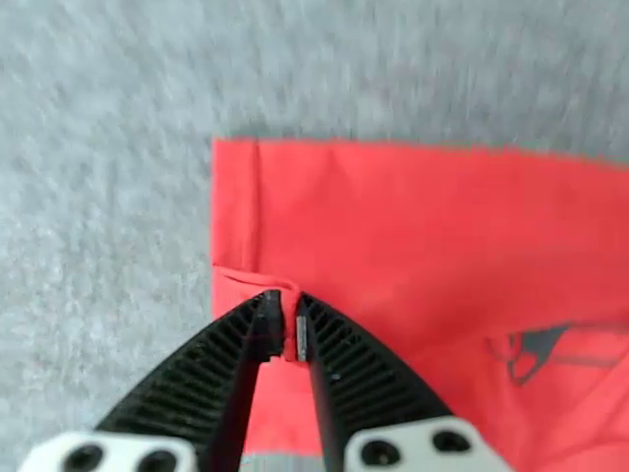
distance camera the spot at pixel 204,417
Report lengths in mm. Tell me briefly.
It's 82 mm away.
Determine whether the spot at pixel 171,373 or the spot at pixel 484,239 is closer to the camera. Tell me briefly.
Pretty sure it's the spot at pixel 171,373.
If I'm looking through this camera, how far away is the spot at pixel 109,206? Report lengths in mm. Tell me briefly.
It's 206 mm away.
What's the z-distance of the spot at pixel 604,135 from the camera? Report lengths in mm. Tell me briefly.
The spot at pixel 604,135 sits about 205 mm away.
